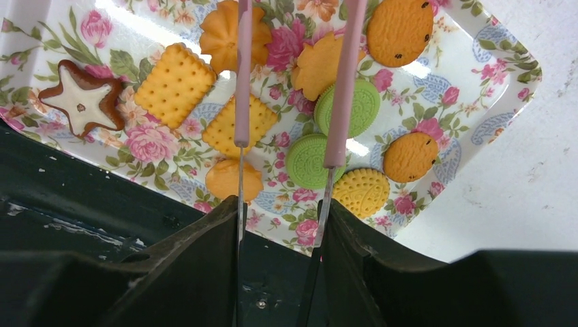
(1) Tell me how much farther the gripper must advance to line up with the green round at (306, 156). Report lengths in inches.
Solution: That'd be 2 in.
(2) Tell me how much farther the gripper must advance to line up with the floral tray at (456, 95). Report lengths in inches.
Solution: That'd be 4 in.
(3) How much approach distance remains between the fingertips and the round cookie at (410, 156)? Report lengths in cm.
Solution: Roughly 6 cm ahead of the tips.
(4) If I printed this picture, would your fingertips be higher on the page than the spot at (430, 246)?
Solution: Yes.
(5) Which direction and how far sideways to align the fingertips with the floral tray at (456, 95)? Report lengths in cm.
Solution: Close to 12 cm right.
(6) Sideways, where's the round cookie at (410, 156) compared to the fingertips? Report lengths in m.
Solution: Approximately 0.10 m right.
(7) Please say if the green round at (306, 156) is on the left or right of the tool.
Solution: Going by the photo, right.
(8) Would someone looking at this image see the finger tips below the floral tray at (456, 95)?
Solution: Yes.
